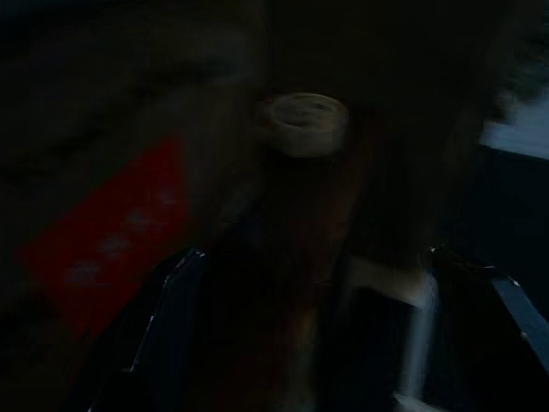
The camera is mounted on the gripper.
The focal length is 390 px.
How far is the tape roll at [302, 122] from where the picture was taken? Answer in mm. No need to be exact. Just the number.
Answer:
439
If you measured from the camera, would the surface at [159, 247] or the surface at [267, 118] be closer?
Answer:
surface at [159, 247]
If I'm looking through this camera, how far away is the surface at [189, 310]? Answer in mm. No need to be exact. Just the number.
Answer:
95
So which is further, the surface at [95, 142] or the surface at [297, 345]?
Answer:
surface at [297, 345]
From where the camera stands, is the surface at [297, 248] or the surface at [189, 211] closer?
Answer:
surface at [189, 211]
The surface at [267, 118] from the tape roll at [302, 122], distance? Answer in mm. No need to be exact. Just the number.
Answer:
40
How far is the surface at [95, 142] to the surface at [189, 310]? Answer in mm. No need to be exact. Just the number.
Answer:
104
